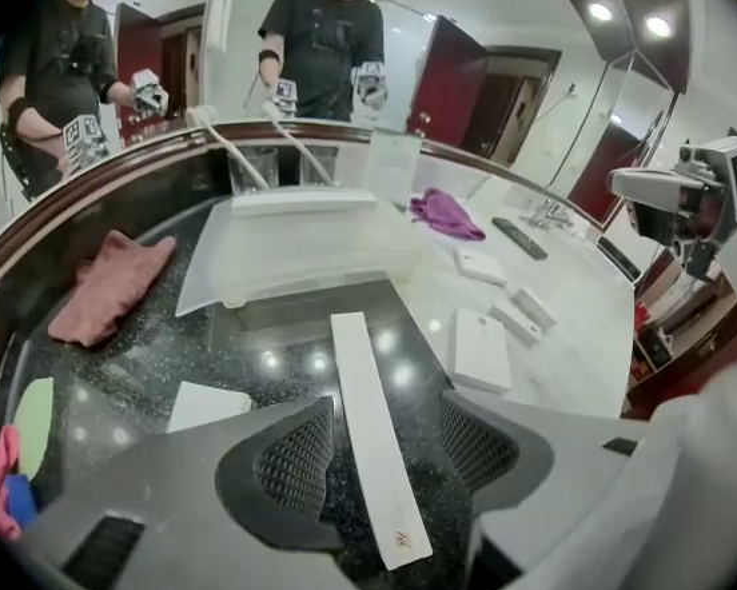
The depth of the tray at (277, 254) is 17.8 cm.
The long packet at (359, 358) has a depth from the camera of 15.5 cm.
Going straight from the long packet at (359, 358) to point (333, 148) covers 37.1 cm.
